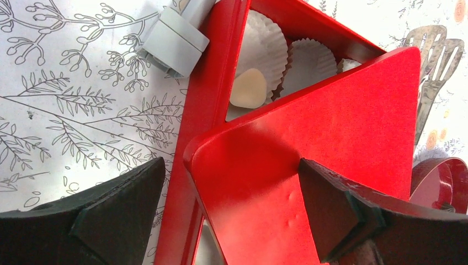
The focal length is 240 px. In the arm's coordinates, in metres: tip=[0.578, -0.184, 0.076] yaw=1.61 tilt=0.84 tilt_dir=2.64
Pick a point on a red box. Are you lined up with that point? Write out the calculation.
Red box: pixel (303, 22)
Where the gripper would land if lowered vertically: (231, 164)
Error right in the image ~ 0.070 m
Error up in the image ~ 0.097 m
Image right, in the arm's axes = (cos(yaw), sin(yaw)) = (cos(1.61), sin(1.61)) = (-0.039, 0.999)
Image up, in the arm's axes = (-sin(yaw), cos(yaw)) = (-0.999, -0.039)
Move = error right * image right + error up * image up = 0.070 * (-0.039, 0.999) + 0.097 * (-0.999, -0.039) = (-0.100, 0.066) m
Goal = tip + move = (0.578, -0.184) + (-0.100, 0.066) = (0.478, -0.118) m
Length of the move = sqrt((-0.100)**2 + 0.066**2) = 0.120 m
Lined up (within 0.02 m)? 0.120 >= 0.02, so no
